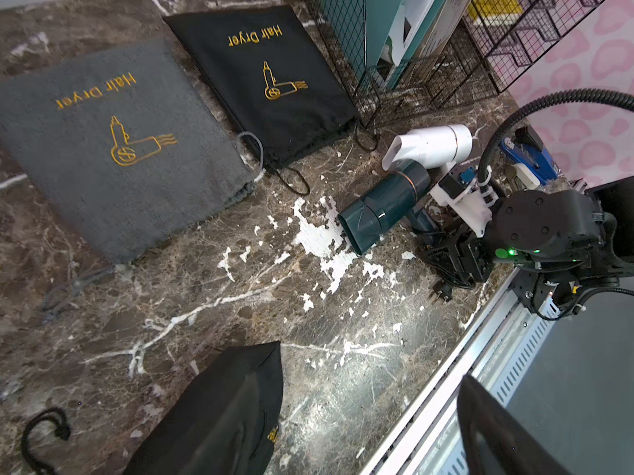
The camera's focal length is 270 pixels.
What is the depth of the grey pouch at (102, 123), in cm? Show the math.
Real size ≈ 24.2 cm
Edges: (61, 63), (174, 230)
Apparent size = √((174 − 61)² + (230 − 63)²) = 202 px
Depth = focal length × real size ÷ apparent size = 270 × 24.2 ÷ 202 = 32.3 cm
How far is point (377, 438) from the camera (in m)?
0.364
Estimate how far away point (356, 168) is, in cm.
45.3
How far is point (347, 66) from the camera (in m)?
0.497
